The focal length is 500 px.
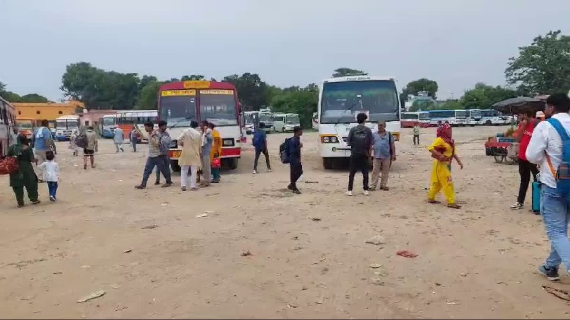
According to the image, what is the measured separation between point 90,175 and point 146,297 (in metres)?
11.8

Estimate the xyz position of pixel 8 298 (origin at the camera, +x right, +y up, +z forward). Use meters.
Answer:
(-2.61, -1.32, 4.70)

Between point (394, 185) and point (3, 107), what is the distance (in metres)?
15.3

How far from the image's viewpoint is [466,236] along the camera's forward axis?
6.55m

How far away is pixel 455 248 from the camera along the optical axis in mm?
5996

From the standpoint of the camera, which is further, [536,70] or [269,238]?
[536,70]

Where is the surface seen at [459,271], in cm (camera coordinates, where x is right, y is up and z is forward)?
(180, -115, 512)

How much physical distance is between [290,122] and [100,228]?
43.3 m

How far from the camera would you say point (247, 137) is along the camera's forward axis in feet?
141

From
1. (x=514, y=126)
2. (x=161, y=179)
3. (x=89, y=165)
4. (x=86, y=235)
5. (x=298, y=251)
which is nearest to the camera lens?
(x=298, y=251)

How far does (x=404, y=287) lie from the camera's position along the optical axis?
4.66 meters

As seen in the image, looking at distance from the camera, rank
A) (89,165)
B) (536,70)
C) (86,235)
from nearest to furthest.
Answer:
(86,235), (89,165), (536,70)

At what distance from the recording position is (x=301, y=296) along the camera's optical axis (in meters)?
4.41

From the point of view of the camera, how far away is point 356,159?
31.5ft

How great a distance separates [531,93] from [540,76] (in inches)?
72.8

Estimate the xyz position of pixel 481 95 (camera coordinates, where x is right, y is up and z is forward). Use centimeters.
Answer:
(2458, 806, 6206)

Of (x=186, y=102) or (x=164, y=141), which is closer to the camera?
(x=164, y=141)

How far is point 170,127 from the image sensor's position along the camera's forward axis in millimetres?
13812

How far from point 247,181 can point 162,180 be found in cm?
252

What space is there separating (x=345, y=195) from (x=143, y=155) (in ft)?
50.3

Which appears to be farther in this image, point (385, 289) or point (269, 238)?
point (269, 238)

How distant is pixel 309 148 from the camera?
25.6 metres

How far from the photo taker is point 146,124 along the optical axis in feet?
36.4
